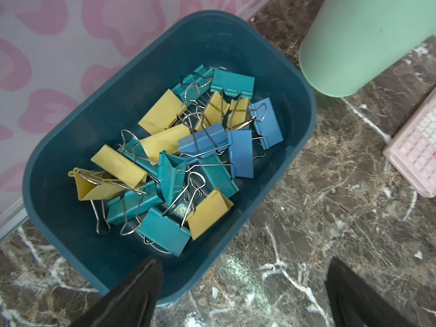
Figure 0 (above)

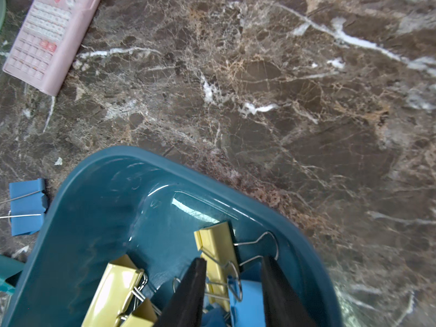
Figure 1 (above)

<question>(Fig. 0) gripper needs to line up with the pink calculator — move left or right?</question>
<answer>right</answer>
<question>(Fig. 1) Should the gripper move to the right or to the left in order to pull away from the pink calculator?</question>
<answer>right</answer>
